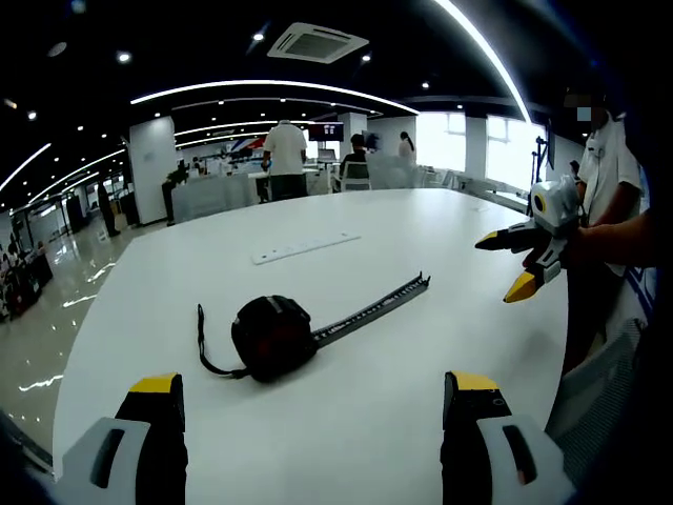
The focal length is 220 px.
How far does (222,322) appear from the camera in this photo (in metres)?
0.305

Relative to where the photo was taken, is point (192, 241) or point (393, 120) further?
point (393, 120)

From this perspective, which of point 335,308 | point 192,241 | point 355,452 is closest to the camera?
point 355,452

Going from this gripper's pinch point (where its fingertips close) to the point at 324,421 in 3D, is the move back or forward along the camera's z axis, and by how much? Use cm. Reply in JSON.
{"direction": "forward", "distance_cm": 6.4}

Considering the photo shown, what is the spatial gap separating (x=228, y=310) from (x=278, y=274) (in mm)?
132

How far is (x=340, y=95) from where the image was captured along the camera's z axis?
4.589m

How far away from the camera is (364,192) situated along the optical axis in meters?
1.231

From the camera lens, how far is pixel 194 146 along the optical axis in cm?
512.8

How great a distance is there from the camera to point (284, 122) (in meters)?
2.554

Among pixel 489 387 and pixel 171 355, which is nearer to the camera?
pixel 489 387

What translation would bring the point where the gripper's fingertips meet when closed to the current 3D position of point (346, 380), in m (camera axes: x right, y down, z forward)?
(0.020, 0.068, 0.108)

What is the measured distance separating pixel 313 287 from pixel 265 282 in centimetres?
9.3

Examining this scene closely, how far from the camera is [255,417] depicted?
0.180 m

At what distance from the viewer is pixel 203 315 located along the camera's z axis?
1.029ft

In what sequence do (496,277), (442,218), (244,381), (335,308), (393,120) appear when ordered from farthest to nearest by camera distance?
(393,120), (442,218), (496,277), (335,308), (244,381)

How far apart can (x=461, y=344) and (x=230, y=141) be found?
7292 mm

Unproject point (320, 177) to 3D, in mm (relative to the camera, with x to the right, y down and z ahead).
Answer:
(-96, -1679, 3951)

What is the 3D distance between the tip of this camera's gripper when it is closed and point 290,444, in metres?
0.119

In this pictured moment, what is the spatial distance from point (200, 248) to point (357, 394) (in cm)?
55.4

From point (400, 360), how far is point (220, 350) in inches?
9.08

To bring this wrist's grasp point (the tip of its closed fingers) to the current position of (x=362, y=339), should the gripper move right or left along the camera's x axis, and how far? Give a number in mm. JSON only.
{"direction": "right", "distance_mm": 45}

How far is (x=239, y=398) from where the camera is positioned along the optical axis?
19.9cm

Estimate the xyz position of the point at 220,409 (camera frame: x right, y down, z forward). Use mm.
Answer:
(-112, 152, 182)

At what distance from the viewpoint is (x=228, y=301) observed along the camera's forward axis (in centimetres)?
35.2

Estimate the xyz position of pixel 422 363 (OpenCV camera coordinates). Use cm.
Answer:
(11.9, 11.8, 23.6)

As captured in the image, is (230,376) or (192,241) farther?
(192,241)

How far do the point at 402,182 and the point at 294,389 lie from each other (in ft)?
5.609
